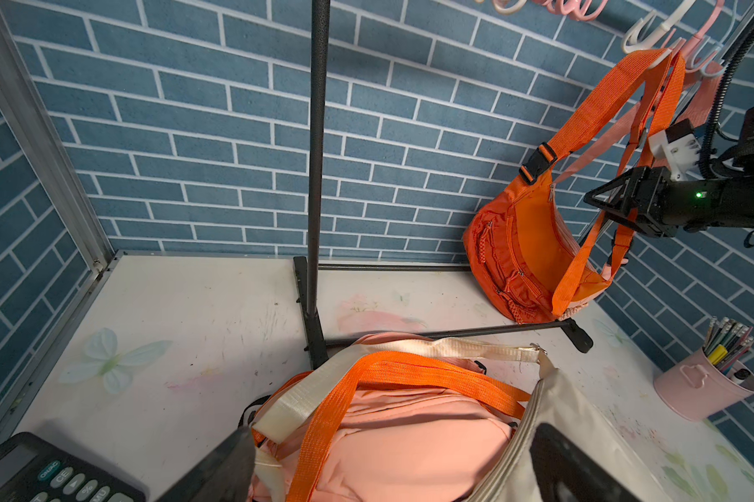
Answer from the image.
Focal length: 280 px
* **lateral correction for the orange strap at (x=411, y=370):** right 22 millimeters
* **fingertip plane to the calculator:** 105 millimeters
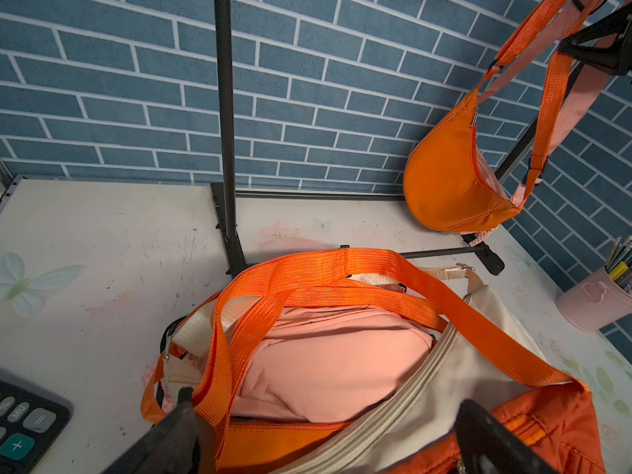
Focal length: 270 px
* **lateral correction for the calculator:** left 307 millimeters
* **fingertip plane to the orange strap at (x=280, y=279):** 174 millimeters
